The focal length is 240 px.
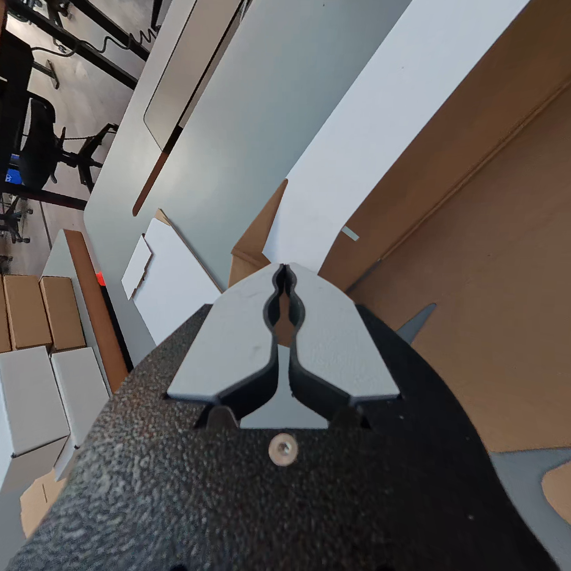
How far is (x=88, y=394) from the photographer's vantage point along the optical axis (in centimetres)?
36.5

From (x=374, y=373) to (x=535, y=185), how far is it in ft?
0.557

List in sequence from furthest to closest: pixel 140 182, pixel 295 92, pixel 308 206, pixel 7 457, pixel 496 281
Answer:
pixel 140 182
pixel 7 457
pixel 295 92
pixel 496 281
pixel 308 206

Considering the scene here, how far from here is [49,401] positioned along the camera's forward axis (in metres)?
0.336

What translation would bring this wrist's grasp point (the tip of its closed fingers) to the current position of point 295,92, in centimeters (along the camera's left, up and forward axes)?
(-1.0, 18.2, 9.6)

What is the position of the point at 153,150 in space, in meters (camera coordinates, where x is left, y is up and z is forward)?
(0.208, 0.212, 0.377)

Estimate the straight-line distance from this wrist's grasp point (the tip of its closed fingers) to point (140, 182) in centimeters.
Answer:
38.2

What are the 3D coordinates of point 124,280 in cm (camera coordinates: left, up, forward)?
(27.5, 0.9, 40.8)

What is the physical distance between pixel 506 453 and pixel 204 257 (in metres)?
0.322

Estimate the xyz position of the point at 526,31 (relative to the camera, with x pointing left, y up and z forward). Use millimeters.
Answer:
(-101, 106, 100)

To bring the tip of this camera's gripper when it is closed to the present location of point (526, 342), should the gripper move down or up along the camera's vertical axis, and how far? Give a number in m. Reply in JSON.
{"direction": "down", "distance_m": 0.045}

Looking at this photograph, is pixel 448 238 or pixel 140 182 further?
pixel 140 182

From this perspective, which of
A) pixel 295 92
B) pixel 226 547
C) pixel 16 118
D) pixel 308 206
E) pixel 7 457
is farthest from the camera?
pixel 16 118

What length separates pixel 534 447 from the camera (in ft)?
0.470

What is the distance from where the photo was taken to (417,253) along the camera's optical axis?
17.8 cm

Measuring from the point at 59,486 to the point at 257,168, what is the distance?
671 mm

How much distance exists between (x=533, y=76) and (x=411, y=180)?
69 mm

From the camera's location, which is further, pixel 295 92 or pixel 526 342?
pixel 295 92

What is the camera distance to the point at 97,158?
2177 millimetres

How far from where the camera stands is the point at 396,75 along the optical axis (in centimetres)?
9.8

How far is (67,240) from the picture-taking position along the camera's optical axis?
1.635 feet

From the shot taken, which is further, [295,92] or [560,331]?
[295,92]

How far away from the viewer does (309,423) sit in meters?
0.224

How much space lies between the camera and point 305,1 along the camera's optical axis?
23.4cm

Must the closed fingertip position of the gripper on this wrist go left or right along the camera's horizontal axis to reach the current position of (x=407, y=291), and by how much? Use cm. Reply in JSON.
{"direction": "right", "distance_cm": 9.3}

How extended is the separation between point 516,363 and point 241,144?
0.314 metres
